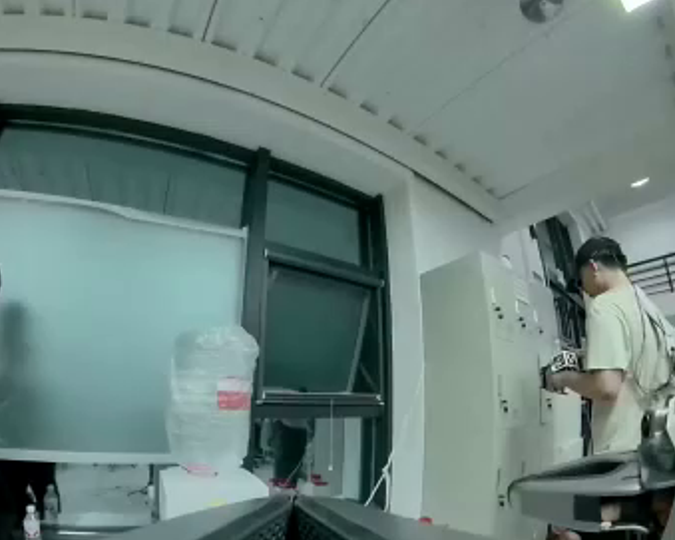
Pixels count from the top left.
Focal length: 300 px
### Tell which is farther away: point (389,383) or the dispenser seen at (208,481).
Point (389,383) is the farther one.

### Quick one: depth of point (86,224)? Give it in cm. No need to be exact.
Estimated at 121 cm.

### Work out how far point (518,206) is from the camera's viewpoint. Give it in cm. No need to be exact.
272 cm, roughly.

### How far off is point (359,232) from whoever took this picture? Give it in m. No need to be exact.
Around 2.33 m.

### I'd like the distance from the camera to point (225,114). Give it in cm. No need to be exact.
Point (225,114) sits about 162 cm away.

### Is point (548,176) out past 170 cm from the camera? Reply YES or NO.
YES

